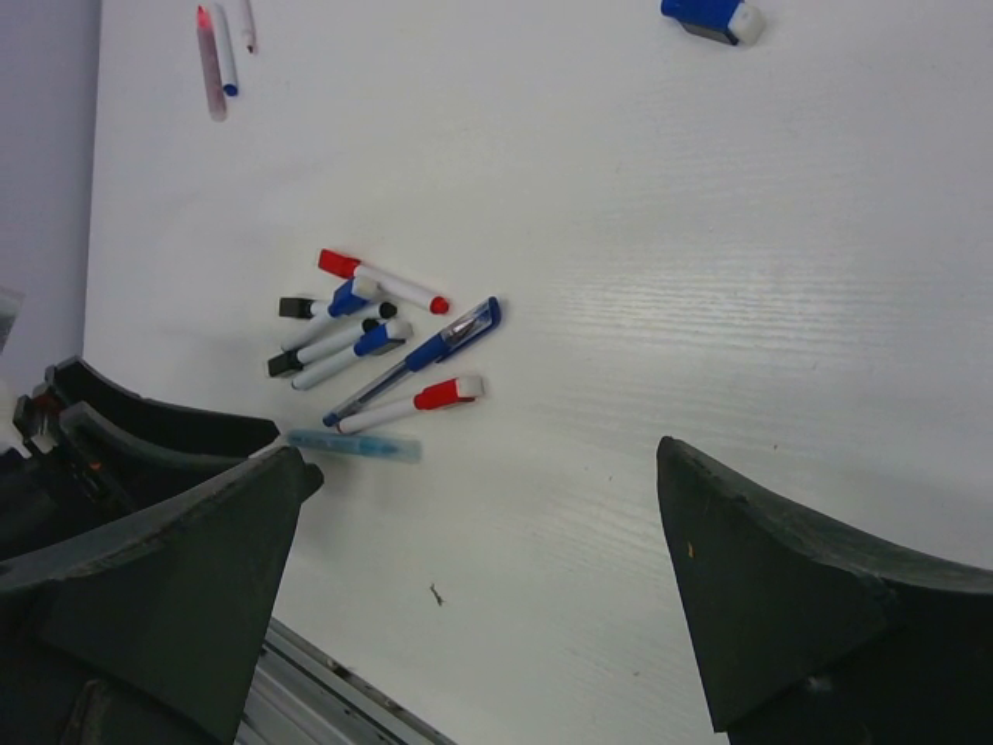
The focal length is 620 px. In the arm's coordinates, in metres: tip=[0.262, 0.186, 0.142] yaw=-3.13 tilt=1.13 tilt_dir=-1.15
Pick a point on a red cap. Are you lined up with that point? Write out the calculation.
Red cap: at (339, 264)
Going straight down, the gripper lands at: (683, 448)
Offset right in the image ≈ -0.197 m
Offset up in the image ≈ 0.109 m
Image right, in the arm's axes = (cos(yaw), sin(yaw)) = (cos(-3.13), sin(-3.13)) = (-1.000, -0.012)
Image up, in the arm's axes = (-sin(yaw), cos(yaw)) = (0.012, -1.000)
Move = offset right * image right + offset up * image up = -0.197 * (-1.000, -0.012) + 0.109 * (0.012, -1.000) = (0.198, -0.107) m
New position = tip + move = (0.262, 0.186) + (0.198, -0.107) = (0.460, 0.079) m
Distance to move = sqrt(0.198^2 + (-0.107)^2) = 0.225 m
Lined up (within 0.02 m)? 0.225 >= 0.02, so no
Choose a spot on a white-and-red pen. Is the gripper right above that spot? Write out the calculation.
White-and-red pen: at (463, 388)
Going straight down, the gripper lands at: (683, 448)
Offset right in the image ≈ -0.105 m
Offset up in the image ≈ 0.030 m
Image right, in the arm's axes = (cos(yaw), sin(yaw)) = (cos(-3.13), sin(-3.13)) = (-1.000, -0.012)
Image up, in the arm's axes = (-sin(yaw), cos(yaw)) = (0.012, -1.000)
Move = offset right * image right + offset up * image up = -0.105 * (-1.000, -0.012) + 0.030 * (0.012, -1.000) = (0.105, -0.029) m
New position = tip + move = (0.262, 0.186) + (0.105, -0.029) = (0.367, 0.157) m
Distance to move = sqrt(0.105^2 + (-0.029)^2) = 0.109 m
Lined up (within 0.02 m)? 0.109 >= 0.02, so no
